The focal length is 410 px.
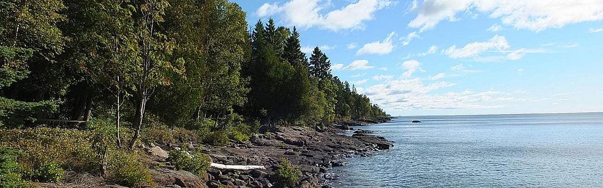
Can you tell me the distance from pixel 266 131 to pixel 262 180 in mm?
22709

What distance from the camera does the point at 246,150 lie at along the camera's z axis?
29.5m

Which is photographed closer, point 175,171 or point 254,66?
point 175,171

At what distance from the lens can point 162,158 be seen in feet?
58.3

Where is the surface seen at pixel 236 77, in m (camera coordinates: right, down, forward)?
(-5.49, -1.37, 34.41)

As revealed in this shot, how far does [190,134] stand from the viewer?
27.5 m

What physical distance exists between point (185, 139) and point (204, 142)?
312cm

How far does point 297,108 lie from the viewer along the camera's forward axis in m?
53.9

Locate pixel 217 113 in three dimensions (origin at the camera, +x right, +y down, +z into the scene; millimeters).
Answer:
(-8506, 1941, 41625)

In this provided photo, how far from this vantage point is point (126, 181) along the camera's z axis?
479 inches

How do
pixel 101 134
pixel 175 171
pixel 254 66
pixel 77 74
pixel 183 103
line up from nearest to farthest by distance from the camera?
pixel 101 134, pixel 175 171, pixel 77 74, pixel 183 103, pixel 254 66

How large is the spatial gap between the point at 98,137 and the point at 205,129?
18.6 m

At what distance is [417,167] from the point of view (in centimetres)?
3241

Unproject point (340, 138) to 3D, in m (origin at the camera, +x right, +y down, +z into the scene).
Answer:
(5.22, 6.05, 55.00)

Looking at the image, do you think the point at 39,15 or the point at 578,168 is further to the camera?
the point at 578,168

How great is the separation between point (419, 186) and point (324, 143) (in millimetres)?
22625

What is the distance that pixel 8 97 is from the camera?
19.4 meters

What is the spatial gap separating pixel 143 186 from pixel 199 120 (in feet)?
73.7

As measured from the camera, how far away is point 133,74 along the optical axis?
1470 centimetres

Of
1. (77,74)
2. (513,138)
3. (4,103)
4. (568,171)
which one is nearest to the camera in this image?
(4,103)

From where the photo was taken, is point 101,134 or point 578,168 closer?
point 101,134

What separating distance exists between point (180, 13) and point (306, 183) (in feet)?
37.0

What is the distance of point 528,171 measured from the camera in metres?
30.2
